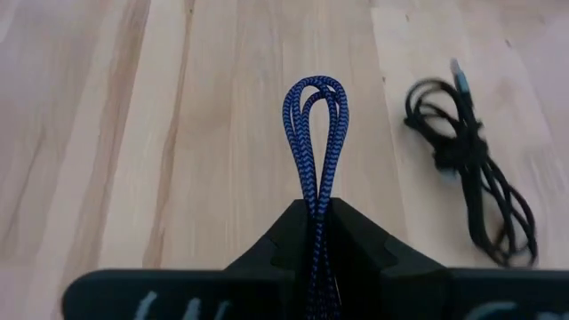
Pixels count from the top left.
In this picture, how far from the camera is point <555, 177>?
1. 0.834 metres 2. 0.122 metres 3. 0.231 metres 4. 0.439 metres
3.
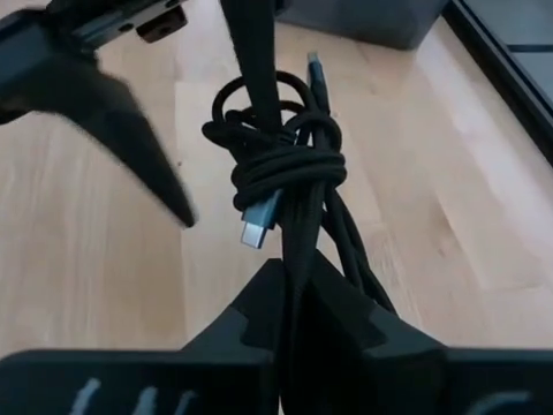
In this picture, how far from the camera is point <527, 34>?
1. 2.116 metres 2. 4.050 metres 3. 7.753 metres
1.
